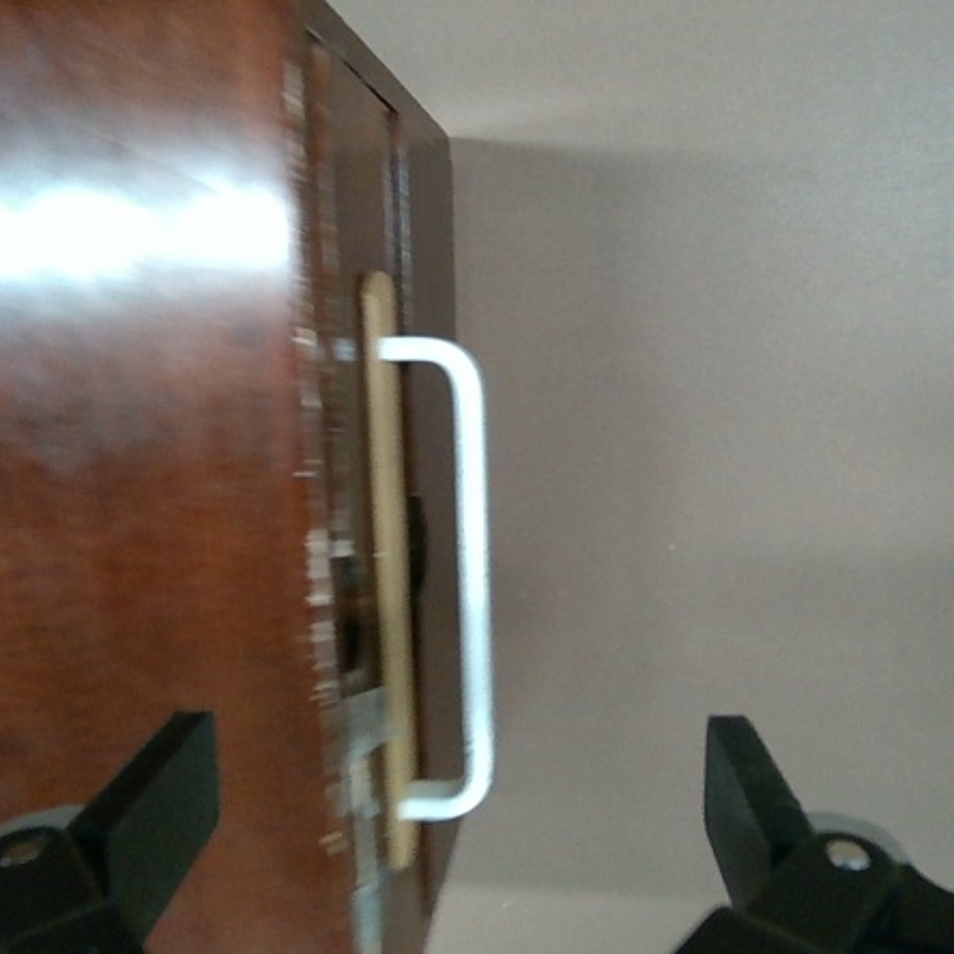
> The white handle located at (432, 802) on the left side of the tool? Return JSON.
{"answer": true}
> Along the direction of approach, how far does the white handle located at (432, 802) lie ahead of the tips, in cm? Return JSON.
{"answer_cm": 10.9}
